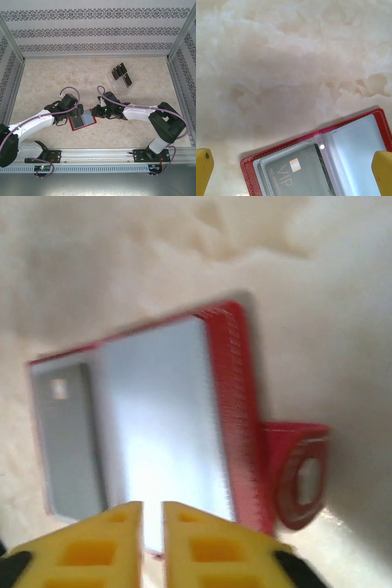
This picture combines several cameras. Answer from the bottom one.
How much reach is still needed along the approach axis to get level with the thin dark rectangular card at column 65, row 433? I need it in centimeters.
Estimated 8.5 cm.
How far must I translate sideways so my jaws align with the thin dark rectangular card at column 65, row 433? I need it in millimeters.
My estimate is 48 mm left.
